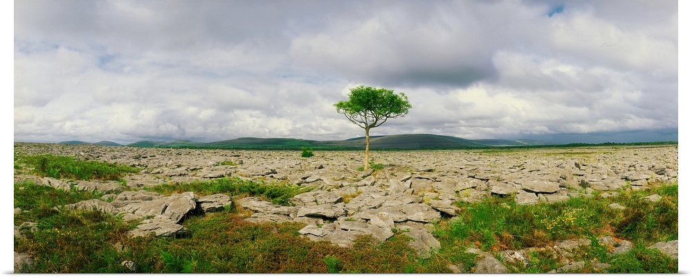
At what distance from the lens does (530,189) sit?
14.3 meters

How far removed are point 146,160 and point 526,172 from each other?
3606cm

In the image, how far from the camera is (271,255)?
7555mm

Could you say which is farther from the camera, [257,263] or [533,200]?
[533,200]

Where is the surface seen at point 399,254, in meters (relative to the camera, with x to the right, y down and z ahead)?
(1.30, 2.81, 7.81)

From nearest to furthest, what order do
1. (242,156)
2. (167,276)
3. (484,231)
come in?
(167,276) → (484,231) → (242,156)

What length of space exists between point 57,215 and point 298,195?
8.58 meters

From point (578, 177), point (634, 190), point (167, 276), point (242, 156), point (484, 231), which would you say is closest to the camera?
point (167, 276)

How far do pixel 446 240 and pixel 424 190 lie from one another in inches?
290

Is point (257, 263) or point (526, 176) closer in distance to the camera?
point (257, 263)

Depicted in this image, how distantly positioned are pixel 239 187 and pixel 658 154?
58.9 m

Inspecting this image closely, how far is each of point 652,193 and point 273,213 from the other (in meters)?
15.9

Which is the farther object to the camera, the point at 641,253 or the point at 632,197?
the point at 632,197

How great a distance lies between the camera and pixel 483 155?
64.2 m

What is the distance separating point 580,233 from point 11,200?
15.8 m

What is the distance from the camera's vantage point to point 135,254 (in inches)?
295

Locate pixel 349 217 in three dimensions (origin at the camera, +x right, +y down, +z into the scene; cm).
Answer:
(13, 273, 1122)

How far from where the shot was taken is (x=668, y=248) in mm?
7652

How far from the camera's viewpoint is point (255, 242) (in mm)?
8219

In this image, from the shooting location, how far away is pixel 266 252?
299 inches

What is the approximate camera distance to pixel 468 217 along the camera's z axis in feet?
36.6

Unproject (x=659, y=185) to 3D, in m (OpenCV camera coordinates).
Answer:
(15.03, 2.23, 15.42)

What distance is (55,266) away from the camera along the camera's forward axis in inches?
275
